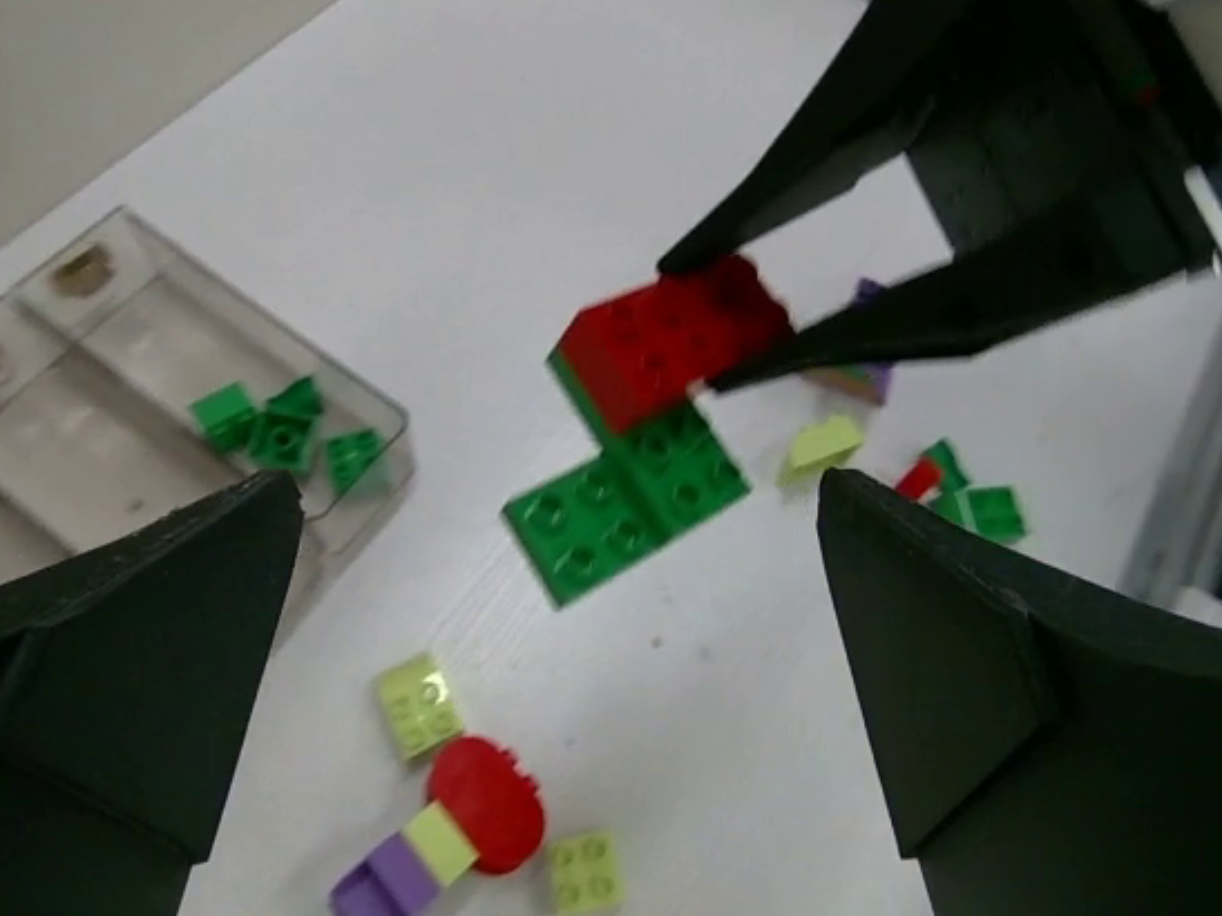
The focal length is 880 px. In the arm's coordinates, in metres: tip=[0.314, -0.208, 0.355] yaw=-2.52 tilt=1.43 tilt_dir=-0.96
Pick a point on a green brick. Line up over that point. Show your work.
Green brick: at (581, 526)
Going straight down, the gripper lands at: (544, 769)
Error right in the image ≈ 0.008 m
Error up in the image ≈ 0.027 m
Image right, in the arm's axes = (cos(yaw), sin(yaw)) = (cos(-2.52), sin(-2.52)) = (-0.813, -0.582)
Image up, in the arm's axes = (-sin(yaw), cos(yaw)) = (0.582, -0.813)
Move = error right * image right + error up * image up = 0.008 * (-0.813, -0.582) + 0.027 * (0.582, -0.813) = (0.009, -0.027) m
New position = tip + move = (0.314, -0.208) + (0.009, -0.027) = (0.323, -0.235) m
Length of the move = sqrt(0.009^2 + (-0.027)^2) = 0.028 m
Lined up before moving (within 0.02 m)? 0.028 >= 0.02, so no
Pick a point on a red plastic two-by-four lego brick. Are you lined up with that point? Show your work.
Red plastic two-by-four lego brick: at (646, 345)
Going straight down, the gripper lands at: (544, 769)
Error right in the image ≈ 0.025 m
Error up in the image ≈ 0.069 m
Image right, in the arm's axes = (cos(yaw), sin(yaw)) = (cos(-2.52), sin(-2.52)) = (-0.813, -0.582)
Image up, in the arm's axes = (-sin(yaw), cos(yaw)) = (0.582, -0.813)
Move = error right * image right + error up * image up = 0.025 * (-0.813, -0.582) + 0.069 * (0.582, -0.813) = (0.020, -0.071) m
New position = tip + move = (0.314, -0.208) + (0.020, -0.071) = (0.334, -0.279) m
Length of the move = sqrt(0.020^2 + (-0.071)^2) = 0.074 m
Lined up (within 0.02 m)? 0.074 >= 0.02, so no
